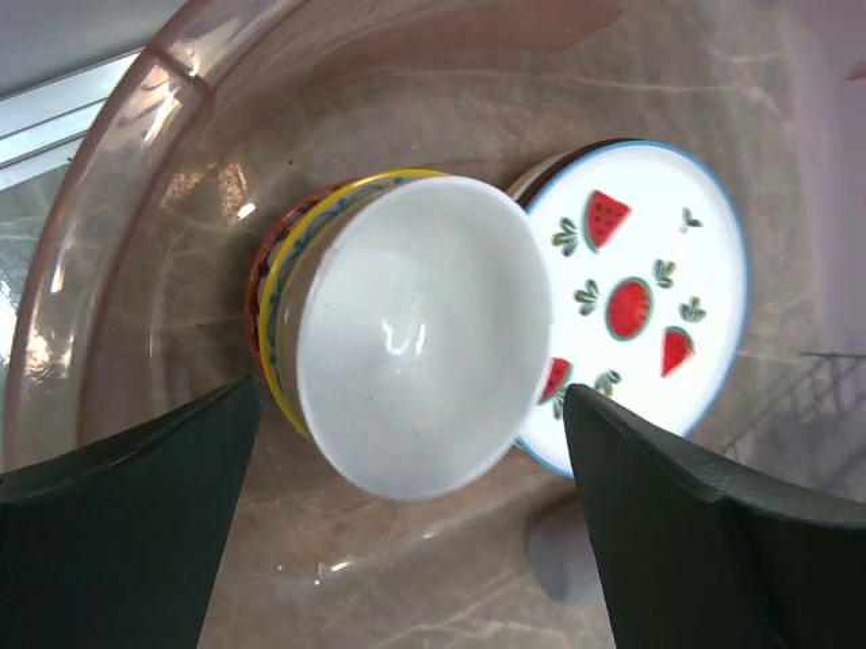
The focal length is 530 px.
<question>distance from camera to the cream bowl at (x=422, y=354)?
a) 26 cm
b) 13 cm</question>
<answer>a)</answer>
